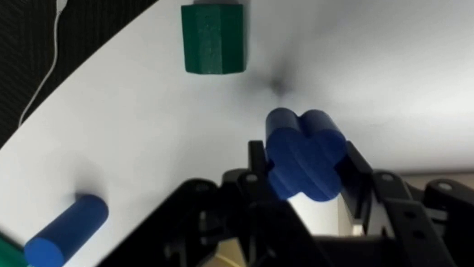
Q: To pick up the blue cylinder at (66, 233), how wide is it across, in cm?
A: 2.8 cm
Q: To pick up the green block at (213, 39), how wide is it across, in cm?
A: 3.6 cm
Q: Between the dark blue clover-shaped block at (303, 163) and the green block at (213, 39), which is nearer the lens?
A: the dark blue clover-shaped block
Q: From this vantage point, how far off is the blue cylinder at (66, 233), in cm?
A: 23.9 cm
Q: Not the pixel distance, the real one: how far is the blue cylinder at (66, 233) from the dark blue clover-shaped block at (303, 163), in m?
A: 0.187 m
